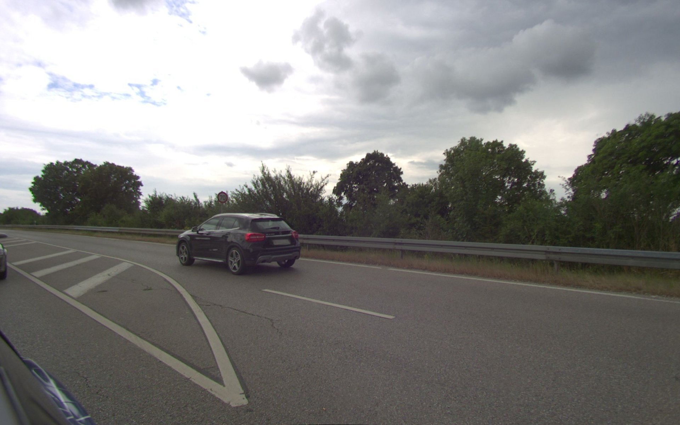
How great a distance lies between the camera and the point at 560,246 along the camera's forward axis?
25.3ft

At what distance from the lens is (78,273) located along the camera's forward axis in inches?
359

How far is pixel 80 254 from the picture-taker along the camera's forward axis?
14.2 m

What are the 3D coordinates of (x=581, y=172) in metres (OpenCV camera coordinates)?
(20.53, -3.14, 29.40)

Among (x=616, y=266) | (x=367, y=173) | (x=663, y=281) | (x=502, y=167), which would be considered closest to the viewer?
(x=663, y=281)

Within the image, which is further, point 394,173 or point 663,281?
point 394,173

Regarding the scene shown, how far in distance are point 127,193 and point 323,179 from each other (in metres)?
46.7

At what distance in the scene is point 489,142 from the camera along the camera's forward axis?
111ft

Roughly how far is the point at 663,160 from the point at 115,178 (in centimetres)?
5553

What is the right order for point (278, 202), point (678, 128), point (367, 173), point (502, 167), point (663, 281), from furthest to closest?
point (367, 173) > point (678, 128) > point (278, 202) > point (502, 167) > point (663, 281)

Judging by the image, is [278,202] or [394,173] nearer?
[278,202]

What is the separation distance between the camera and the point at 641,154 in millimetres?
23668

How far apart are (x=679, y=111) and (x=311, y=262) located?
29307 millimetres

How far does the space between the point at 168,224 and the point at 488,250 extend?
69.6 ft

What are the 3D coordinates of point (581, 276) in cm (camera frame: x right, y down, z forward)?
(510, 131, 731)

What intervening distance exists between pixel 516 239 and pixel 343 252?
5.14m

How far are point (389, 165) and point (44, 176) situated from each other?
47.2 m

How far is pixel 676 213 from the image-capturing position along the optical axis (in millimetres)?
8974

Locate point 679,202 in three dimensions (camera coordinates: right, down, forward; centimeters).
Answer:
(837, -22, 859)

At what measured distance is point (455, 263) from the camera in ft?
30.2

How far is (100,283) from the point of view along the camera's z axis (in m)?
7.81

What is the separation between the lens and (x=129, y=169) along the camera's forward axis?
4847 centimetres

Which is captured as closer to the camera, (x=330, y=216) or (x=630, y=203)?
(x=630, y=203)
